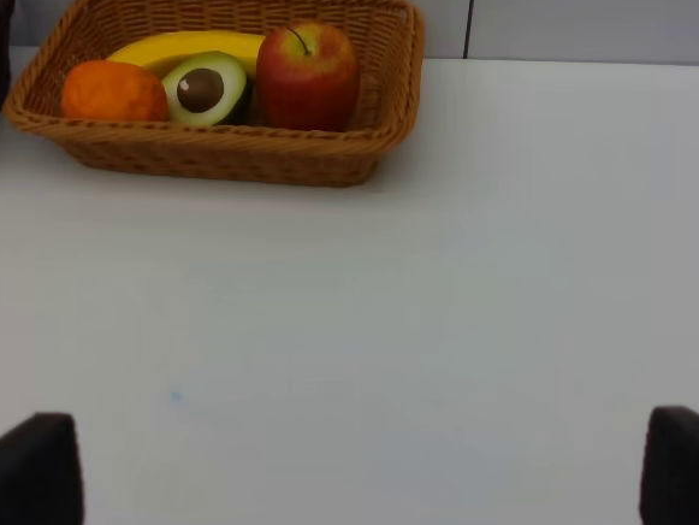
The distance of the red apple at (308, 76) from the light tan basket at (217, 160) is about 9.3 centimeters.
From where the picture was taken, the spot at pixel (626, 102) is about 66.0 centimeters away.
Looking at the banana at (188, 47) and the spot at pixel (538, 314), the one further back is the banana at (188, 47).
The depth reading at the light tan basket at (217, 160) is 55.1 centimeters.
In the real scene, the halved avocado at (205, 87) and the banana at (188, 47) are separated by 5.9 centimeters, point to point.
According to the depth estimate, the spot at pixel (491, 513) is 40.2 centimeters from the camera.
